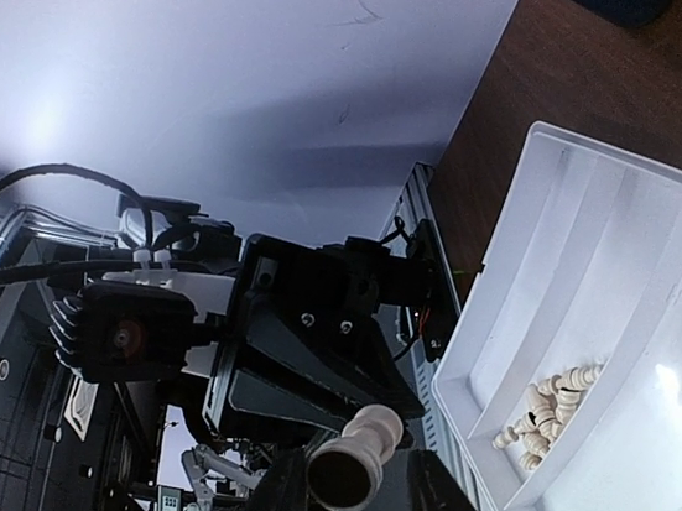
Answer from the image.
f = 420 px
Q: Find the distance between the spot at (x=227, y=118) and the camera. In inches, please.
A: Roughly 23.1 in
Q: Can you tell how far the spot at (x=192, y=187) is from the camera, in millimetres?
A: Roughly 676 mm
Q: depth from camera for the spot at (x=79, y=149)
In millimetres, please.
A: Roughly 597 mm
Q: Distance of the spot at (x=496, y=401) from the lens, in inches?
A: Roughly 12.6 in
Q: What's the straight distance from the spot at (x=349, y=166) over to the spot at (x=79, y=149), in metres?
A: Roughly 0.460 m
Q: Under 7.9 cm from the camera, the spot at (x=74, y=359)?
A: Nope
